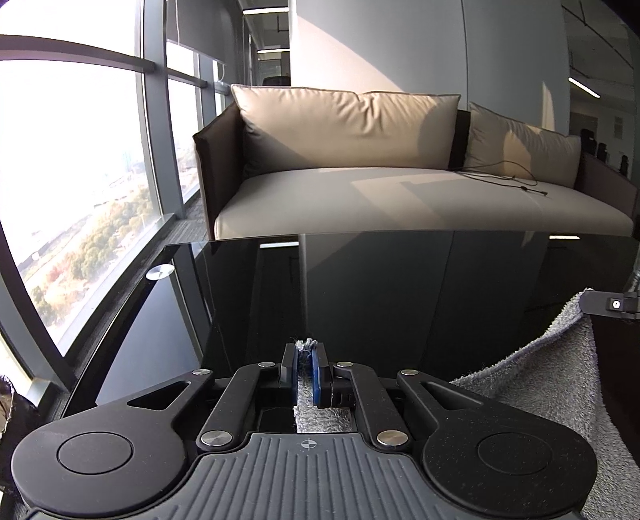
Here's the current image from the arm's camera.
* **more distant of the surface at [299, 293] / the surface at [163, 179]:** The surface at [163, 179]
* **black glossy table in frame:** Y
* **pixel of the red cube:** Red cube not visible
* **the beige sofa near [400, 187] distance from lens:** 80.1 cm
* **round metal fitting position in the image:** [158, 273]
